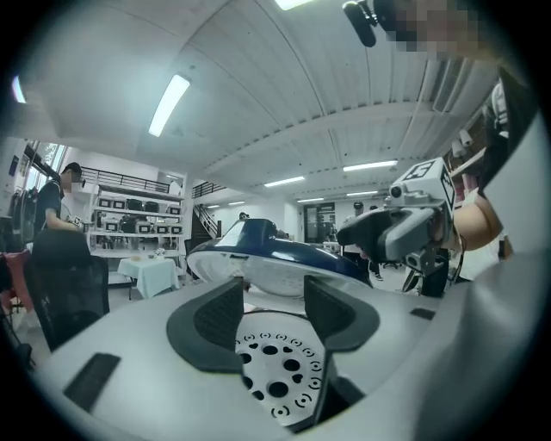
Query: Relative to the camera, is point (225, 202) nearer than point (343, 147)?
Result: nope
Query: If I'm looking through this camera, how far away is point (165, 216) (metres)?
Result: Around 2.30 meters.
Query: Is it point (158, 207) or point (246, 103) that's farther from the camera?
Result: Point (158, 207) is deeper.
Query: depth of point (221, 103)
I need it in metres.
Result: Estimated at 1.42 meters.
